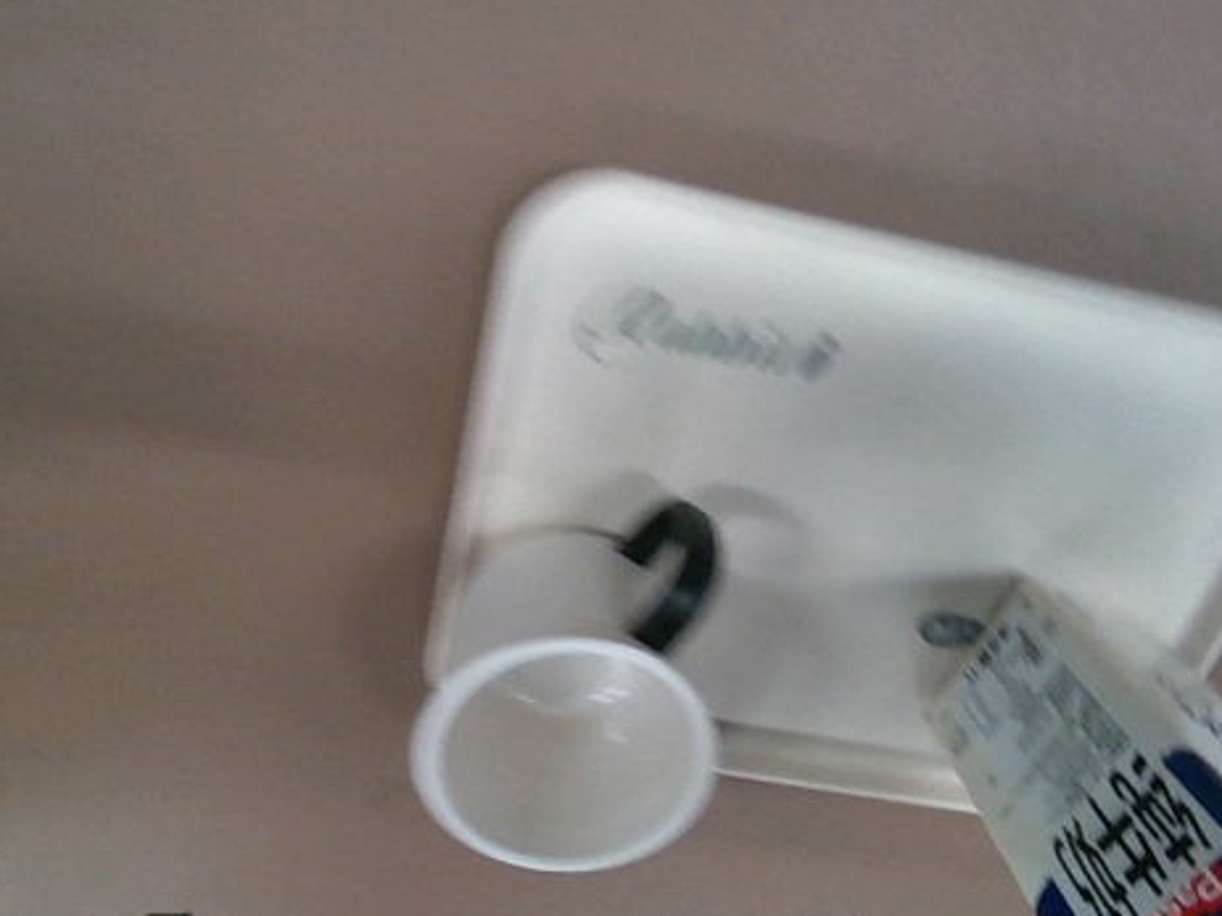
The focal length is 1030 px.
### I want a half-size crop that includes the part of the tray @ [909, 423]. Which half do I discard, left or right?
Left.

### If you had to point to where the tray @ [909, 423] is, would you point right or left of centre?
Right.

